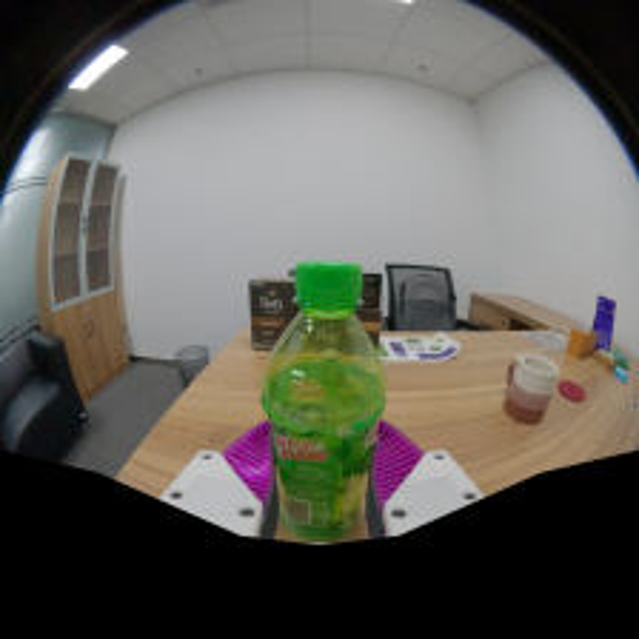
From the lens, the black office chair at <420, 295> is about 1.227 meters away.
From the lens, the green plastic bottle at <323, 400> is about 0.086 meters away.
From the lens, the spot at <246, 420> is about 0.288 meters away.
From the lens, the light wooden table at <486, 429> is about 0.249 meters away.
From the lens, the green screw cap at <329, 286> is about 0.089 meters away.
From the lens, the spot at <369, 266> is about 1.699 meters away.
